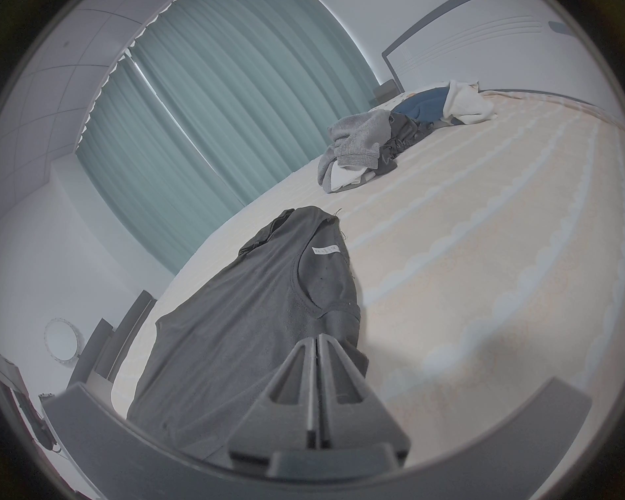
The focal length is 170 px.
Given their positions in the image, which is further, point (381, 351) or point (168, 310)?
point (168, 310)

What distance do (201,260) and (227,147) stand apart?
120.7cm

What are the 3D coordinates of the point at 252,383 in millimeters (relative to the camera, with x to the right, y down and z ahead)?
(-54, 120, 125)

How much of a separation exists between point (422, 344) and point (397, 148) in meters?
0.419

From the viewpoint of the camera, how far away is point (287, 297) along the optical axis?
0.601 ft

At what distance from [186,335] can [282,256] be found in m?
0.248

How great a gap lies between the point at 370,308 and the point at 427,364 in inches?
2.51

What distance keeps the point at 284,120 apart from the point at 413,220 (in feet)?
5.291

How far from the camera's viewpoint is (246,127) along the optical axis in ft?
4.227

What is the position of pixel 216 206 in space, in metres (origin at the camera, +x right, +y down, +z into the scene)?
(-1.064, -0.483, 1.714)

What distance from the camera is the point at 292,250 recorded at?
277 mm

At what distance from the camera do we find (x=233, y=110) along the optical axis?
46.36 inches

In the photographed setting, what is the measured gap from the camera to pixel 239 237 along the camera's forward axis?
60.0 cm

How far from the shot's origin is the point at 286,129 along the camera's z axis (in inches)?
52.49

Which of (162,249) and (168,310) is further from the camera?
(162,249)

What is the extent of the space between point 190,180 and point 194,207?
0.318m

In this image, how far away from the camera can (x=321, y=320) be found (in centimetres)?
13.8

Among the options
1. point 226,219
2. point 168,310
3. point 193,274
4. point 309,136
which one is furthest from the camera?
point 226,219

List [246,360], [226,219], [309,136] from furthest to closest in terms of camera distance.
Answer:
[226,219], [309,136], [246,360]

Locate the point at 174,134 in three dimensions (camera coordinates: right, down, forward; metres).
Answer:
(-1.392, -1.163, 1.208)

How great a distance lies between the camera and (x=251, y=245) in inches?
14.64

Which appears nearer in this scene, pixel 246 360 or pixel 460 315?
pixel 460 315

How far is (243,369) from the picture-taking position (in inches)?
5.63
